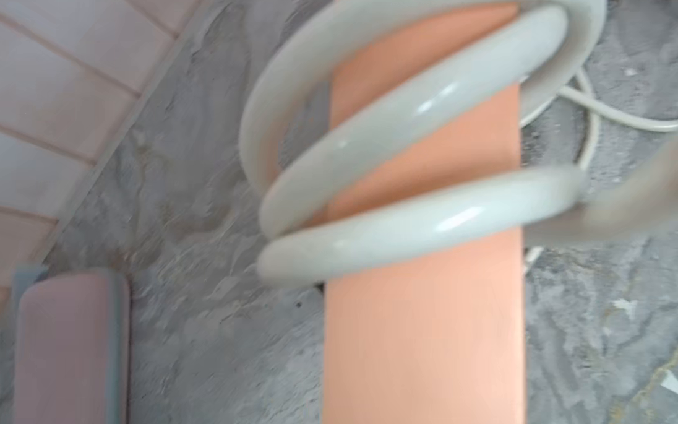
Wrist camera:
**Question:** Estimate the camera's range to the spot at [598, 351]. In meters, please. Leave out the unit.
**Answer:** 0.238

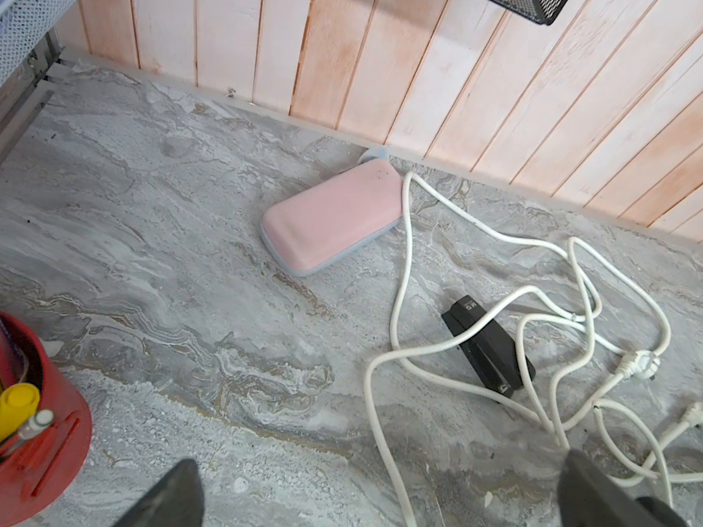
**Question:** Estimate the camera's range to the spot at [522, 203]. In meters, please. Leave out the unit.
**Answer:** 0.558

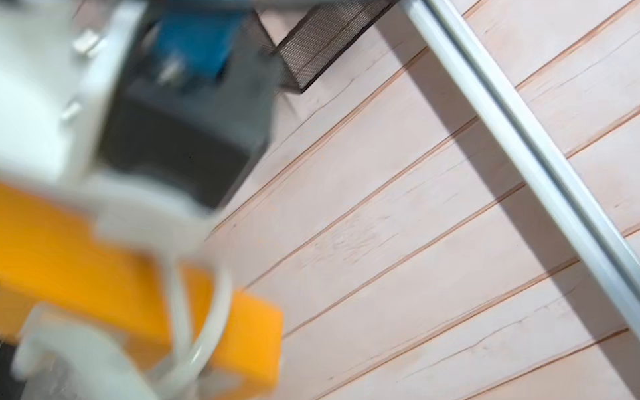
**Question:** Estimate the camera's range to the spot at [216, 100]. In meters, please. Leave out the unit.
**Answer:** 0.087

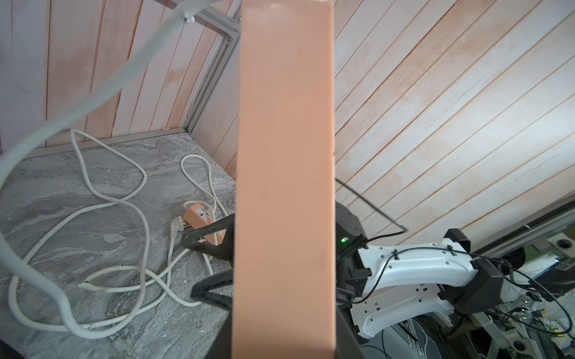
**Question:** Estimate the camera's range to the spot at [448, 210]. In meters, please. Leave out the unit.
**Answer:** 0.645

